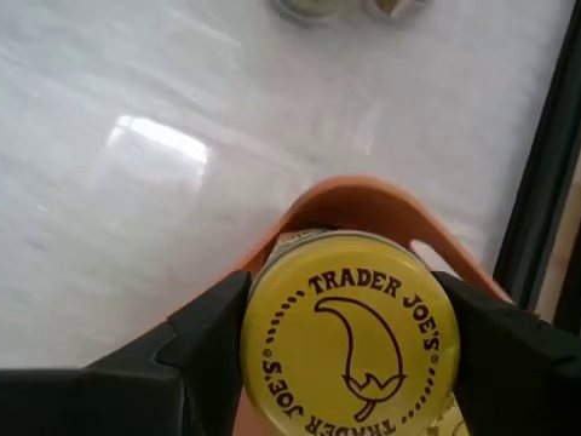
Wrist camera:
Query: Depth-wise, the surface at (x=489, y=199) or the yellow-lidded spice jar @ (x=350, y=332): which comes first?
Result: The nearer one is the yellow-lidded spice jar @ (x=350, y=332).
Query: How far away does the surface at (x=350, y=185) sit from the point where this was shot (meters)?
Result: It's about 0.129 m away.
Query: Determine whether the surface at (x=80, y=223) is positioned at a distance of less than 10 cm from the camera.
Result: nope
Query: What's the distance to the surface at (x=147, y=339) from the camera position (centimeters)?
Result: 6.7 cm from the camera.
